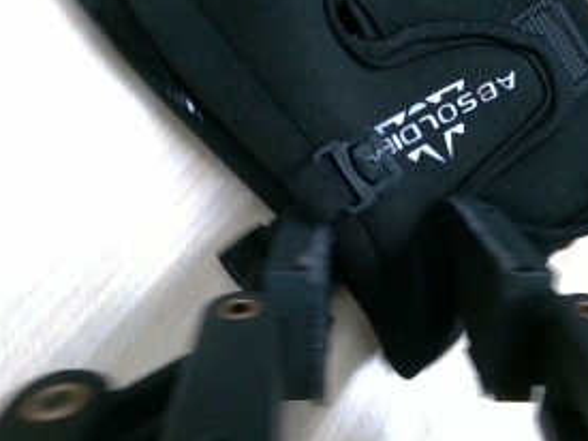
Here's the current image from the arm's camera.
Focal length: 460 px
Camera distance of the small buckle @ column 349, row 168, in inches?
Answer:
3.6 inches.
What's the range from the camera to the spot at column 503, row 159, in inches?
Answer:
4.0 inches.
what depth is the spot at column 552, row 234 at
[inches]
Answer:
4.1 inches.
